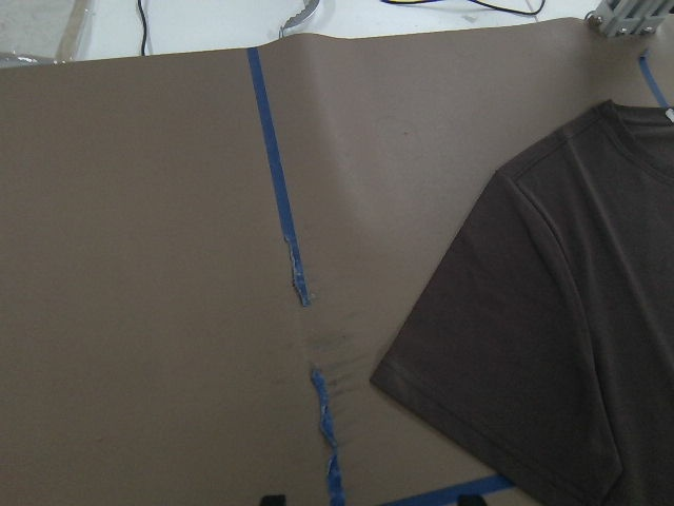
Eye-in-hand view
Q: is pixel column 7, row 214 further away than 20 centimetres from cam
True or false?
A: True
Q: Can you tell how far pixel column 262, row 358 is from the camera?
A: 34.8 centimetres
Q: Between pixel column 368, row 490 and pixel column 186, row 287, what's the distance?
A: 19.0 centimetres
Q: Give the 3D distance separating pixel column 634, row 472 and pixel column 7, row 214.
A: 49.6 centimetres
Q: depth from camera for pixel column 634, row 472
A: 34.5 centimetres
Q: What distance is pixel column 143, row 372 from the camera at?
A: 33.6 centimetres
